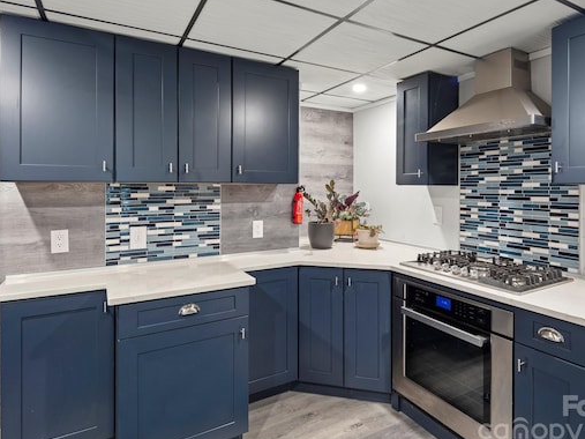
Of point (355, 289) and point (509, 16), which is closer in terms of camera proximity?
point (509, 16)

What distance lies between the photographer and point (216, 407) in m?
2.11

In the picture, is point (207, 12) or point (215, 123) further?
point (215, 123)

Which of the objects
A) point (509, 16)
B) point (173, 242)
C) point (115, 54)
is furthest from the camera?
point (173, 242)

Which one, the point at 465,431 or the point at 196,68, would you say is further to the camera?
the point at 196,68

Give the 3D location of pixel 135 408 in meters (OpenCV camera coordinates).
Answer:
(-0.74, 0.89, 1.93)

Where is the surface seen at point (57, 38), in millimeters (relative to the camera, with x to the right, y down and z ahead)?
(-1215, -936, 2124)

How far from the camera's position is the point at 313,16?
1.95 m

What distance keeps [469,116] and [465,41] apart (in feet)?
1.39

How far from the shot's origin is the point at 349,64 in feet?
8.60

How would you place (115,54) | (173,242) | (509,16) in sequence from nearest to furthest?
(509,16), (115,54), (173,242)

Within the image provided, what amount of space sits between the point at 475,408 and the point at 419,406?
41 cm

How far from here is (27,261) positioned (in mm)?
2315

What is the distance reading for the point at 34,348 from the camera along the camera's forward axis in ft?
6.59

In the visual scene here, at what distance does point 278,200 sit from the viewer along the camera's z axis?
3.12 metres

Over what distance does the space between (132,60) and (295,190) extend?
4.81 ft

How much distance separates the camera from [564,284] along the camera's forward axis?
199 centimetres

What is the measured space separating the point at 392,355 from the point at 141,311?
1.54m

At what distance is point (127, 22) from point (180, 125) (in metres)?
0.60

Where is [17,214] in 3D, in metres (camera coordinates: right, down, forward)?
(-1.52, -0.03, 2.29)

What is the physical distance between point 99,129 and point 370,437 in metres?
2.30

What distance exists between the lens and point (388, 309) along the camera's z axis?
2503 mm

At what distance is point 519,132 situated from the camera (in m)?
2.28
